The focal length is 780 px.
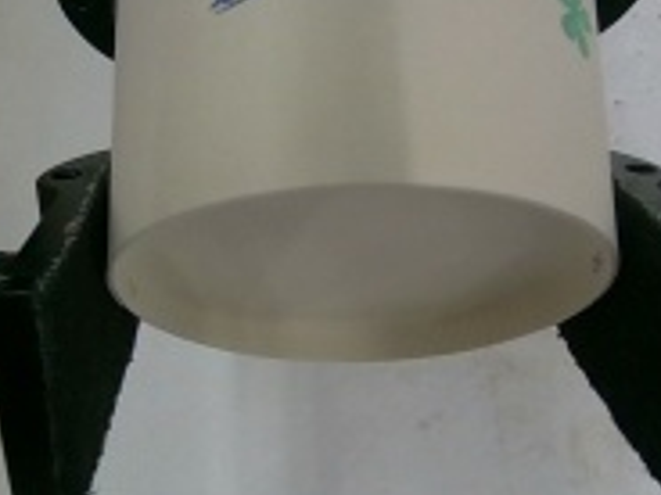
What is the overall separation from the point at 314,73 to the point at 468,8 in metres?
0.014

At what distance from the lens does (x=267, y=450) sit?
21.2cm

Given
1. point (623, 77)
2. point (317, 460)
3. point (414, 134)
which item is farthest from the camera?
point (623, 77)

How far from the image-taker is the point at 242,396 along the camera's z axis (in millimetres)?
215

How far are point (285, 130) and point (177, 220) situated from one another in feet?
0.044

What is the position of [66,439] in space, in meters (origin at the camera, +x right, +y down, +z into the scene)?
(-0.026, 0.019, 0.077)

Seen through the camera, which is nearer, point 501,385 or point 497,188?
point 497,188

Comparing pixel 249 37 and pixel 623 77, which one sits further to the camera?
pixel 623 77

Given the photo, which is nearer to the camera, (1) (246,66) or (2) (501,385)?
(1) (246,66)

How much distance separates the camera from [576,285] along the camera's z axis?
88mm

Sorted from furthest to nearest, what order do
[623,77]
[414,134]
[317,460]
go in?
1. [623,77]
2. [317,460]
3. [414,134]

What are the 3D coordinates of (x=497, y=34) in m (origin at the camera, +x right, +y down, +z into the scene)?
(0.014, -0.018, 0.065)

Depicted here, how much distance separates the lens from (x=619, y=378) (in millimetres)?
95

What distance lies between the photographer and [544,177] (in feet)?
0.219

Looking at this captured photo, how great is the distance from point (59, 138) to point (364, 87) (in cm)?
18.8

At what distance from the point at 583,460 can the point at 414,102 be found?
18.7cm

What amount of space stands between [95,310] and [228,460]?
0.138m

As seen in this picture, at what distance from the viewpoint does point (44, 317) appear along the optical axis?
68mm

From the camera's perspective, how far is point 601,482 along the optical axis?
0.725 feet

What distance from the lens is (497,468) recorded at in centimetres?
21.9

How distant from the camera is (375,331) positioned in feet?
0.350

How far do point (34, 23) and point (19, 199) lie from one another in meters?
0.058

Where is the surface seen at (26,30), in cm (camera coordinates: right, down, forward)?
(-9.4, -6.7, 23.6)
